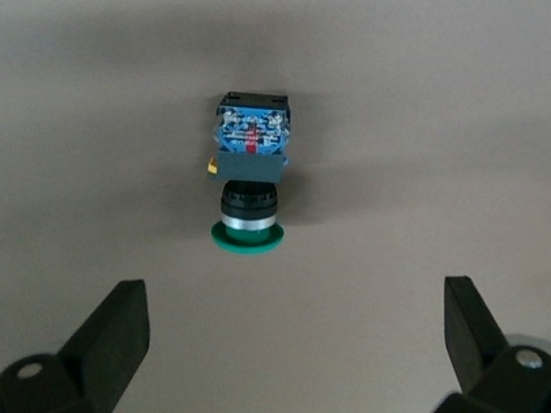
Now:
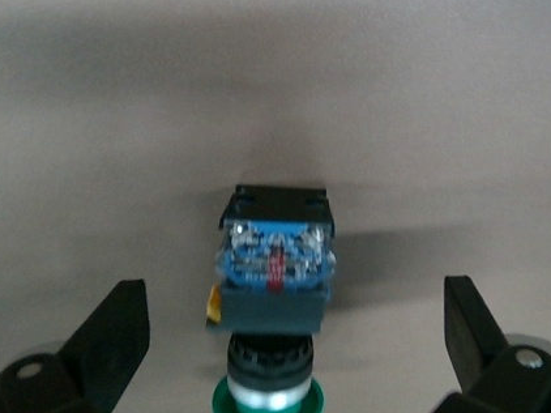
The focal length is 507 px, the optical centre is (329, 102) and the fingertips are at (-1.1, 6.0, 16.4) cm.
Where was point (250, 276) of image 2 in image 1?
[235, 142]
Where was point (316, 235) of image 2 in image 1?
[277, 117]
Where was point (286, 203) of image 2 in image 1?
[260, 100]
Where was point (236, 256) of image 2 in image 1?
[227, 129]
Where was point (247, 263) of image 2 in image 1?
[233, 134]
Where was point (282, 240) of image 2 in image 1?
[255, 120]
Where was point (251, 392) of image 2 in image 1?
[235, 219]
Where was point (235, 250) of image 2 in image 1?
[226, 125]
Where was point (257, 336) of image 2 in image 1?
[240, 182]
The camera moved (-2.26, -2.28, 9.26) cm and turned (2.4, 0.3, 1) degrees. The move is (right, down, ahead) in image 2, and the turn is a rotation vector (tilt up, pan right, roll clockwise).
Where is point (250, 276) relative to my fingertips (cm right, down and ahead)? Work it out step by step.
Match in image 1: (235, 142)
Lens distortion: small
With the camera's turn undone = (235, 142) rotated by (-2.4, -0.3, -1) degrees = (233, 165)
Parallax in y = 165 − 276 = -111 px
Pixels from centre = 165 − 102 = 63 px
Depth = (focal length × move down − pixels from centre × move ahead) ÷ parallax = (507 × (-2.28) − 63 × 9.26) ÷ (-111) = (-1155.96 − 583.38) ÷ (-111) = -1739.34 ÷ (-111) = 15.7 cm
Right of the camera = (x − centre x) × depth ÷ focal length = (250 − 329) × 15.7 ÷ 507 = -2.4 cm
Down from the camera = (y − centre y) × depth ÷ focal length = (276 − 102) × 15.7 ÷ 507 = 5.4 cm
Offset = (right, down, depth) − fingertips = (-2.4, 5.4, 15.7) − (-1.1, 6.0, 16.4) = (-1.3, -0.6, -0.7) cm
Would the fingertips close on that exact spot? yes
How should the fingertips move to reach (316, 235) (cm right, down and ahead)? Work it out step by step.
Match in image 1: (277, 117)
Lens distortion: small
With the camera's turn undone = (277, 117) rotated by (-2.4, -0.3, -1) degrees = (275, 139)
Parallax in y = 139 − 235 = -96 px
Pixels from centre = 139 − 102 = 37 px
Depth = (focal length × move down − pixels from centre × move ahead) ÷ parallax = (507 × (-2.28) − 37 × 9.26) ÷ (-96) = (-1155.96 − 342.62) ÷ (-96) = -1498.58 ÷ (-96) = 15.6 cm
Right of the camera = (x − centre x) × depth ÷ focal length = (316 − 329) × 15.6 ÷ 507 = -0.4 cm
Down from the camera = (y − centre y) × depth ÷ focal length = (235 − 102) × 15.6 ÷ 507 = 4.1 cm
Offset = (right, down, depth) − fingertips = (-0.4, 4.1, 15.6) − (-1.1, 6.0, 16.4) = (0.7, -1.9, -0.8) cm
Would the fingertips close on that exact spot? no
